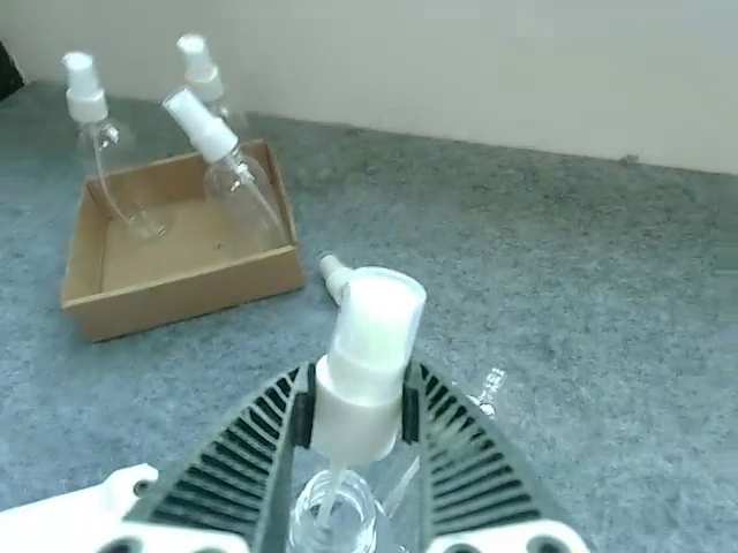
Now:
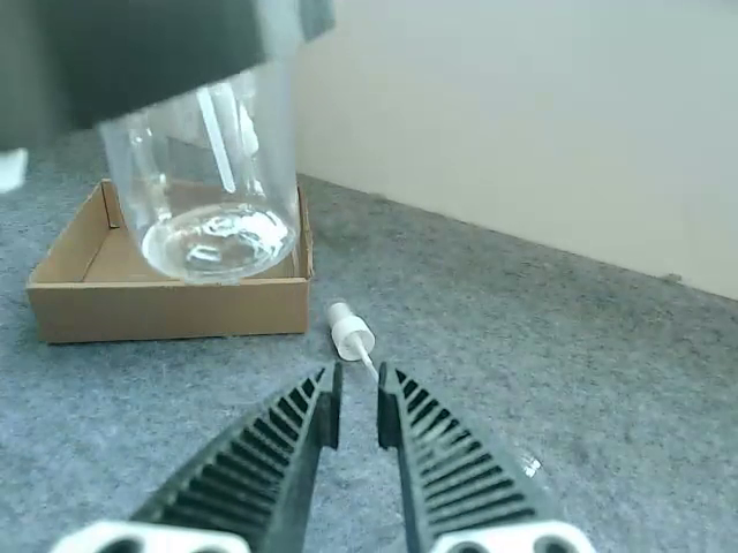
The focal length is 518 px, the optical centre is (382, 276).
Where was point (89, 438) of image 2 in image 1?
[155, 415]
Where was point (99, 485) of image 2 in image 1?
[175, 450]
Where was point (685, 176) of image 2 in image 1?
[630, 63]
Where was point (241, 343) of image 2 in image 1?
[253, 308]
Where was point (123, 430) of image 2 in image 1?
[180, 403]
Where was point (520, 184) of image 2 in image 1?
[477, 94]
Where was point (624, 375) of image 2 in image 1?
[584, 269]
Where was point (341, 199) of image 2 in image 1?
[311, 137]
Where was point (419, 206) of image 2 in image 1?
[386, 129]
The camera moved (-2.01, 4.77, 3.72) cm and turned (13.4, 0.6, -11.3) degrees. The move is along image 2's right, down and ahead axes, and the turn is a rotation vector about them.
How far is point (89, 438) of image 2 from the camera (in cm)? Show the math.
Same point in image 1: (155, 415)
Lens distortion: small
Without the rotation = (155, 415) rotated by (-13.4, -0.6, 11.3) degrees = (91, 502)
Shift in y = 502 - 438 = 64 px
Pixels from centre = 502 - 276 = 226 px
Depth = (focal length · move down - pixels from centre · move ahead) / shift = (518 · 4.77 - 226 · 3.72) / 64 = (2470.86 - 840.72) / 64 = 1630.14 / 64 = 25.5 cm
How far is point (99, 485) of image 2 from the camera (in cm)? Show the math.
Same point in image 1: (175, 450)
Lens distortion: small
Without the rotation = (175, 450) rotated by (-13.4, -0.6, 11.3) degrees = (100, 547)
Shift in y = 547 - 485 = 62 px
Pixels from centre = 547 - 276 = 271 px
Depth = (focal length · move down - pixels from centre · move ahead) / shift = (518 · 4.77 - 271 · 3.72) / 62 = (2470.86 - 1008.12) / 62 = 1462.74 / 62 = 23.6 cm
